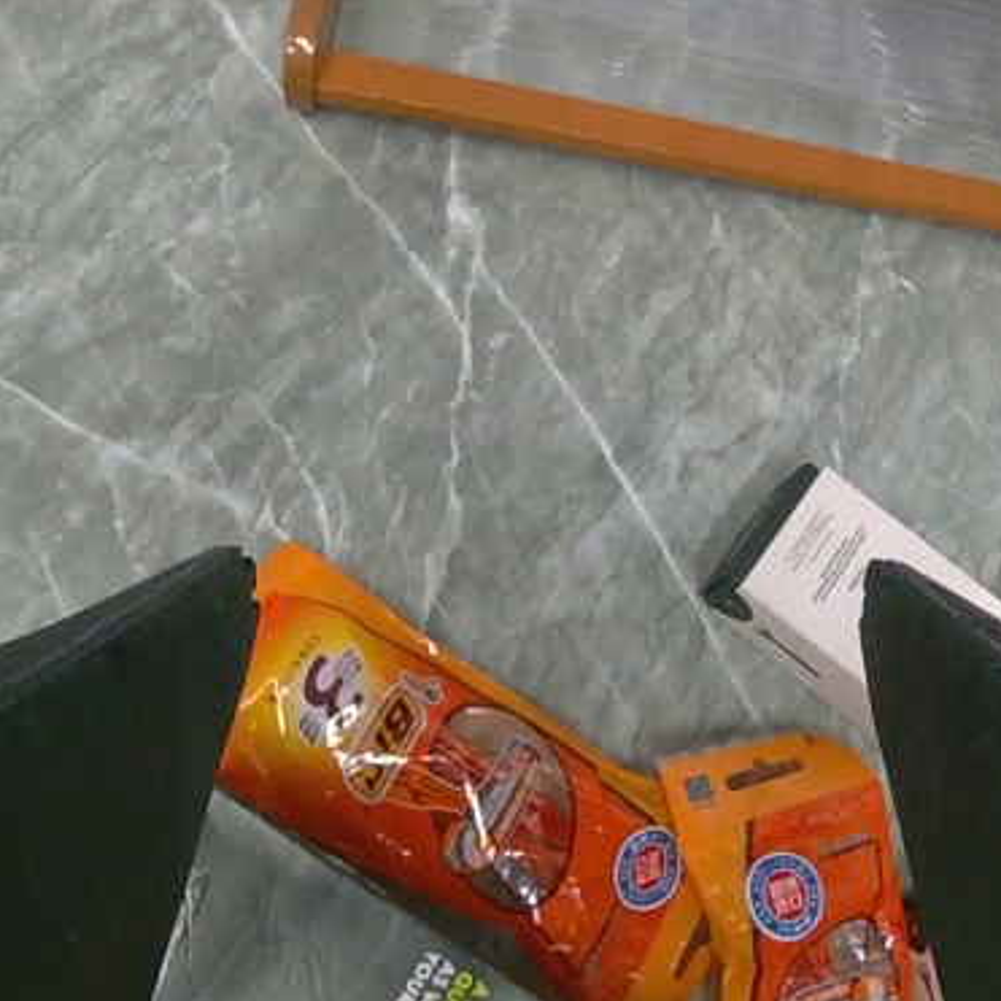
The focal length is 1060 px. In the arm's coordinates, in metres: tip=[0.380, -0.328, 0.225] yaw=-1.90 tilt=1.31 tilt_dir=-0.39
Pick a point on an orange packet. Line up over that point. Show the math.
Orange packet: at (376, 743)
Going straight down, the gripper lands at: (460, 756)
Gap right in the picture ≈ -0.025 m
Gap up in the picture ≈ 0.002 m
Picture right, in the arm's axes = (cos(yaw), sin(yaw)) = (cos(-1.90), sin(-1.90)) = (-0.323, -0.946)
Picture up, in the arm's axes = (-sin(yaw), cos(yaw)) = (0.946, -0.323)
Move = gap right * picture right + gap up * picture up = -0.025 * (-0.323, -0.946) + 0.002 * (0.946, -0.323) = (0.010, 0.023) m
New position = tip + move = (0.380, -0.328) + (0.010, 0.023) = (0.390, -0.305) m
Distance to move = sqrt(0.010^2 + 0.023^2) = 0.025 m
Lined up already (within 0.02 m)? 0.025 >= 0.02, so no
